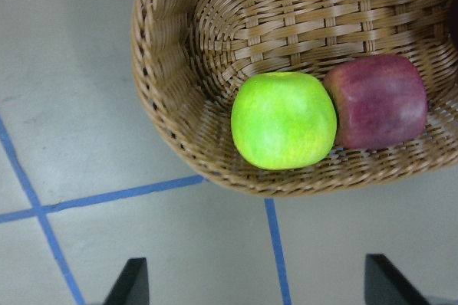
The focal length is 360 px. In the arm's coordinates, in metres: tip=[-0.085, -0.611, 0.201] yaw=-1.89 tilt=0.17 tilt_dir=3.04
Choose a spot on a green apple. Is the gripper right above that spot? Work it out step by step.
Green apple: at (283, 120)
Where the gripper would land: (234, 155)
Error right in the picture ≈ 0.033 m
Error up in the picture ≈ 0.040 m
Picture right, in the arm's axes = (cos(yaw), sin(yaw)) = (cos(-1.89), sin(-1.89)) = (-0.314, -0.949)
Picture up, in the arm's axes = (-sin(yaw), cos(yaw)) = (0.949, -0.314)
Move = error right × picture right + error up × picture up = 0.033 × (-0.314, -0.949) + 0.040 × (0.949, -0.314) = (0.028, -0.044) m
Goal = tip + move = (-0.085, -0.611) + (0.028, -0.044) = (-0.057, -0.655) m
Distance to move = √(0.028² + (-0.044)²) = 0.052 m
Lined up (within 0.02 m)? 0.052 ≥ 0.02, so no
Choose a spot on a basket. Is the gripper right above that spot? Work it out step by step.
Basket: at (166, 104)
Where the gripper would land: (234, 155)
Error right in the picture ≈ -0.052 m
Error up in the picture ≈ 0.050 m
Picture right, in the arm's axes = (cos(yaw), sin(yaw)) = (cos(-1.89), sin(-1.89)) = (-0.314, -0.949)
Picture up, in the arm's axes = (-sin(yaw), cos(yaw)) = (0.949, -0.314)
Move = error right × picture right + error up × picture up = -0.052 × (-0.314, -0.949) + 0.050 × (0.949, -0.314) = (0.064, 0.034) m
Goal = tip + move = (-0.085, -0.611) + (0.064, 0.034) = (-0.021, -0.577) m
Distance to move = √(0.064² + 0.034²) = 0.072 m
Lined up (within 0.02 m)? 0.072 ≥ 0.02, so no
